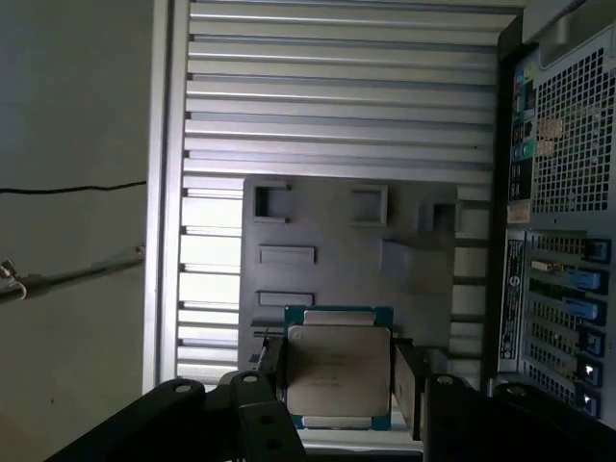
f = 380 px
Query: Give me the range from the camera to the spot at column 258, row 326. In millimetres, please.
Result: 383 mm
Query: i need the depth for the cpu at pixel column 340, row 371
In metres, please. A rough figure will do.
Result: 0.16 m
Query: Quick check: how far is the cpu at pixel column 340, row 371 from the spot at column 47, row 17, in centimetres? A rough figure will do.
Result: 158 cm
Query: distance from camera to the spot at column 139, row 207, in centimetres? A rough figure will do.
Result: 125 cm
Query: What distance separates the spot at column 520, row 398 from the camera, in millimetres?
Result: 105 mm
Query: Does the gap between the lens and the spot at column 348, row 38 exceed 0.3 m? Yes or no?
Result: Yes
